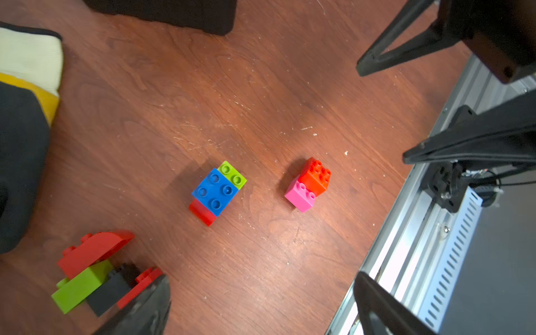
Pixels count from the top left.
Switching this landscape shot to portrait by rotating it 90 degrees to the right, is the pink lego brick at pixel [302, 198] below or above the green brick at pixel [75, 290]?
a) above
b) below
b
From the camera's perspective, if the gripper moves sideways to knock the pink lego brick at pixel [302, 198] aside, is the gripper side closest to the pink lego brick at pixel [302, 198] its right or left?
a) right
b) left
a
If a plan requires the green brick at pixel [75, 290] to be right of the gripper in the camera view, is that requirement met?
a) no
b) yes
a
